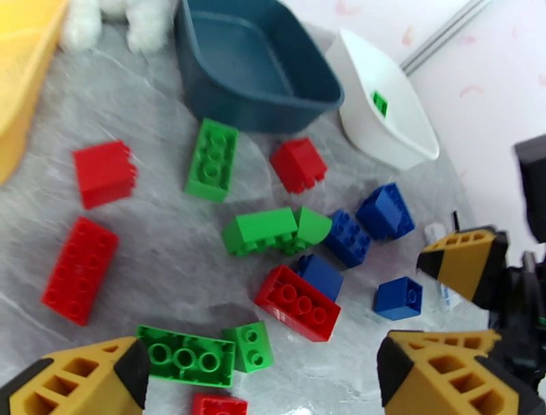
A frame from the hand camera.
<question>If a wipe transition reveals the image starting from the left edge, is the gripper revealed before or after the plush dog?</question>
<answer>After</answer>
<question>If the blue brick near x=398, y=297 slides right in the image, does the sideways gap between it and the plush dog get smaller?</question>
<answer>No</answer>
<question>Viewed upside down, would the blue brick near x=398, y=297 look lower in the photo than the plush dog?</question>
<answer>No</answer>
